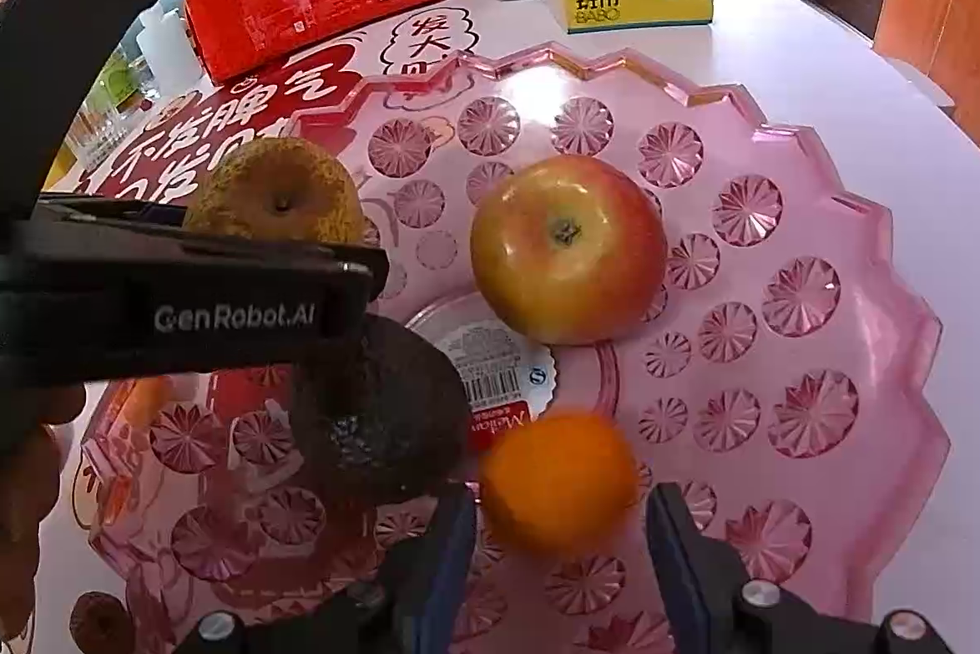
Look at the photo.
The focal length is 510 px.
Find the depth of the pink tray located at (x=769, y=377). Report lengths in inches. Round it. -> 6 inches
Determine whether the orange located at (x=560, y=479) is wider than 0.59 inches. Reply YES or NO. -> YES
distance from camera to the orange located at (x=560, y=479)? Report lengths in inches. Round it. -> 4 inches
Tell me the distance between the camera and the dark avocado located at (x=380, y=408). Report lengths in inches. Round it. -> 5 inches
